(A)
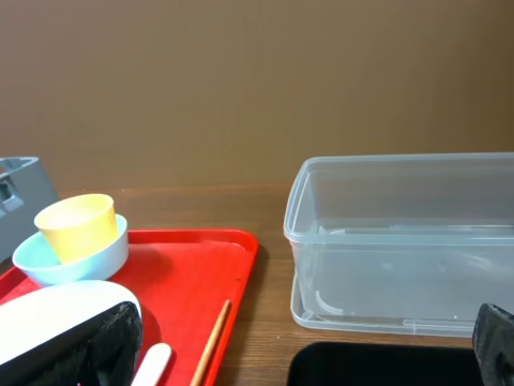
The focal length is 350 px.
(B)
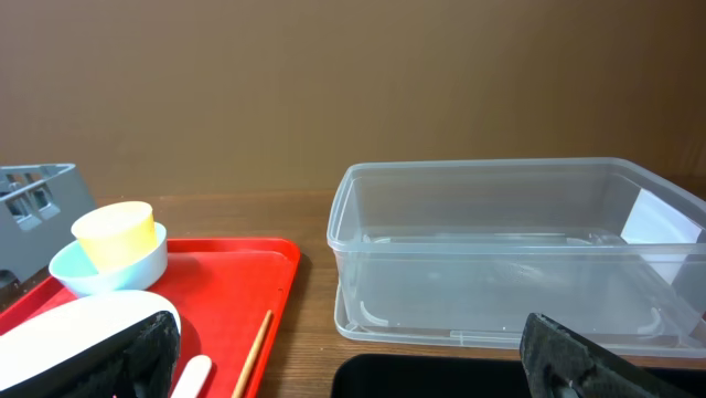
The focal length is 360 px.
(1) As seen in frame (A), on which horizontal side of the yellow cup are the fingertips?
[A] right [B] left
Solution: [A]
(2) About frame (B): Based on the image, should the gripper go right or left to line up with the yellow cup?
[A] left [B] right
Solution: [A]
